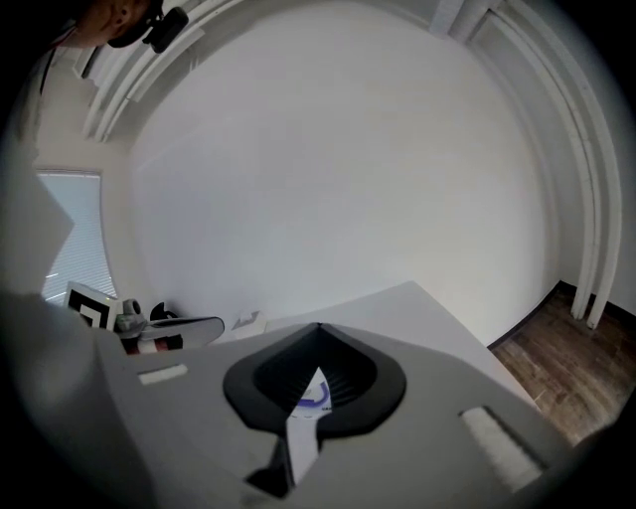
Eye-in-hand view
[INFO] shallower of the spot at pixel (243, 153) and the spot at pixel (184, 214): spot at pixel (243, 153)
[INFO] the spot at pixel (258, 117) depth (millimetres): 479
[INFO] the spot at pixel (311, 173) observed depth (millimetres): 500
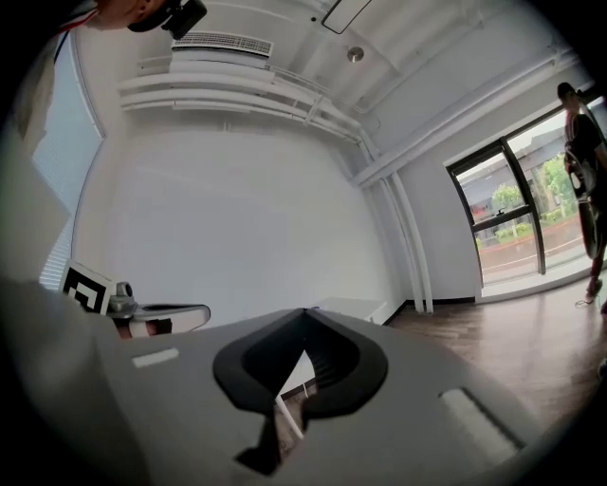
[INFO] shallower of the spot at pixel (286, 248) and the spot at pixel (344, 221): spot at pixel (286, 248)
[INFO] the spot at pixel (321, 118) depth (millimetres): 1408
[INFO] the spot at pixel (407, 177) observed depth (millimetres): 1559
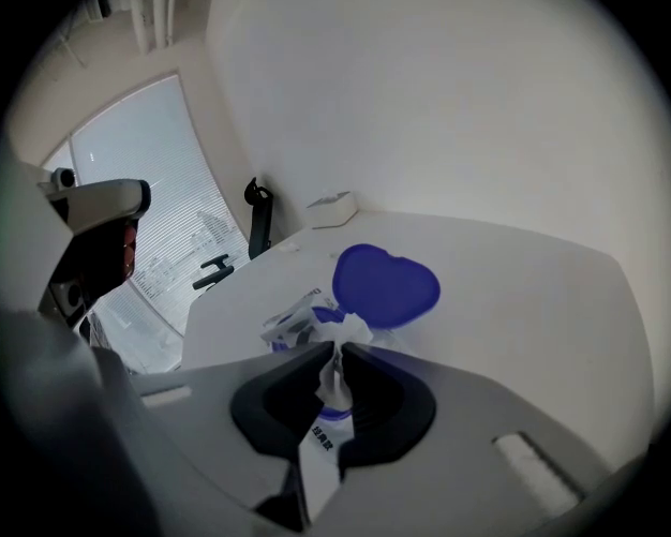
[INFO] shallower of the spot at pixel (458, 185) and the spot at pixel (253, 136): spot at pixel (458, 185)
[INFO] the spot at pixel (237, 140) depth (millimetres): 949
[INFO] the spot at pixel (286, 183) observed depth (millimetres): 776
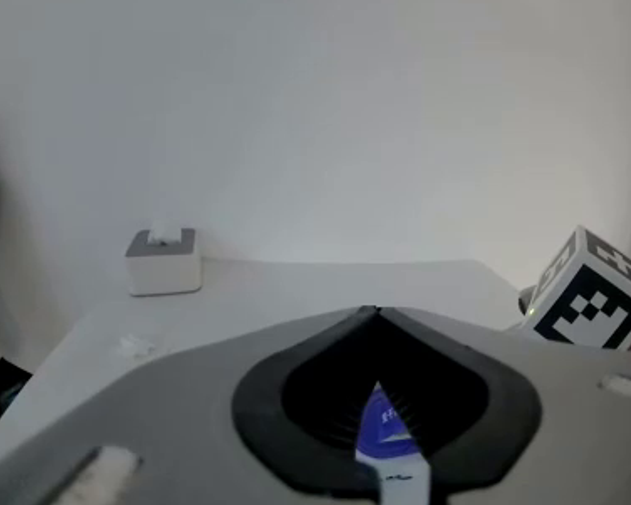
[INFO] the spot at pixel (195, 71) depth (millimetres): 380
[INFO] the spot at pixel (427, 177) observed depth (millimetres): 481
